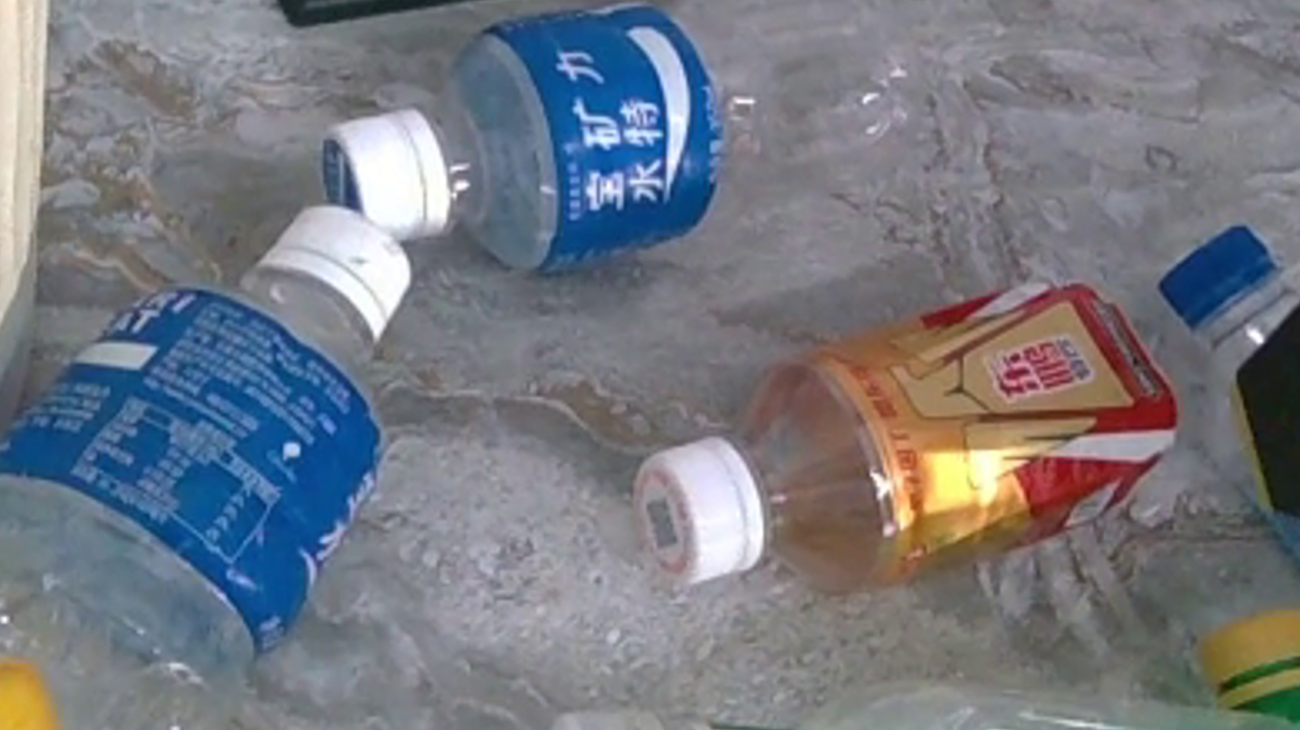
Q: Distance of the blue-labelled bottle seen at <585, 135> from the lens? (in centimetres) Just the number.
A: 30.5
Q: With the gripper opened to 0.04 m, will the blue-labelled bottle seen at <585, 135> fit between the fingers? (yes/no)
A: No.
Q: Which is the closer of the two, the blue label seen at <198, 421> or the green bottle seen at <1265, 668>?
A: blue label
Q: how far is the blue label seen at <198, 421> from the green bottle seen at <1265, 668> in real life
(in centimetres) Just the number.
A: 25.2
